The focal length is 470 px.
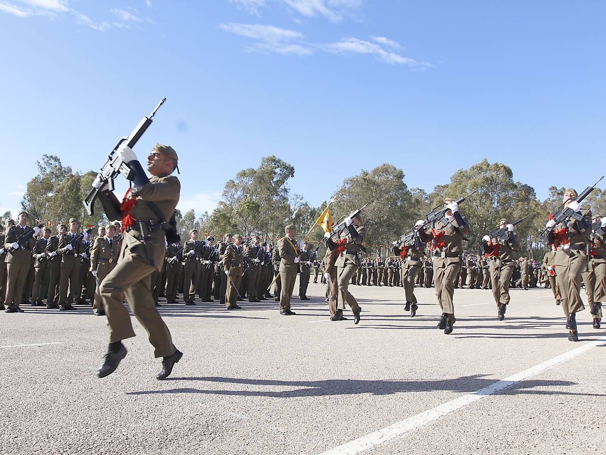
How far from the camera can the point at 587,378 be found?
15.3ft

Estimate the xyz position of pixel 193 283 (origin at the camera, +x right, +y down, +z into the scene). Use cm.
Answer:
(-326, 166, 1400)

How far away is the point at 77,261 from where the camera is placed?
1157 centimetres

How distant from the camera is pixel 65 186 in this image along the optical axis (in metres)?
48.7

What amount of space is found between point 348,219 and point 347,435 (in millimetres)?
7214

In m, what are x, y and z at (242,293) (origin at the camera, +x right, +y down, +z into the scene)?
(-2.10, 2.29, 16.37)

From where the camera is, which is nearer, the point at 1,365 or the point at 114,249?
the point at 1,365

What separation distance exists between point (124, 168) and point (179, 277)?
10.6m

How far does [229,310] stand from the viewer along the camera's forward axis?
11.7 meters

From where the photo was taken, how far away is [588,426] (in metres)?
3.25

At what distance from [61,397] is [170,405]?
88 cm

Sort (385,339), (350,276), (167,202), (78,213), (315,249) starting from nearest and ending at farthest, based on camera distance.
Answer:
(167,202), (385,339), (350,276), (315,249), (78,213)

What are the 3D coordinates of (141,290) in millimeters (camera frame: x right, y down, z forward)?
(-1487, 580, 4326)

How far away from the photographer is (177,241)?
452 centimetres

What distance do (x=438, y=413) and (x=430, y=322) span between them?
6.39m

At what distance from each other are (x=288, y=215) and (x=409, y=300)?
45.1 m

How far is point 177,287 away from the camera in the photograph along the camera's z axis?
1436cm

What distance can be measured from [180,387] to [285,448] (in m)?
1.60

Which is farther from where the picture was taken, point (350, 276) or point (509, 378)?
point (350, 276)

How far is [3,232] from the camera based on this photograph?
439 inches

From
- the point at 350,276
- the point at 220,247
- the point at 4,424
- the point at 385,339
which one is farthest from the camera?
the point at 220,247

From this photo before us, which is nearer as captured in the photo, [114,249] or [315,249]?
[114,249]

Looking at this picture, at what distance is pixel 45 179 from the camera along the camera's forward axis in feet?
172
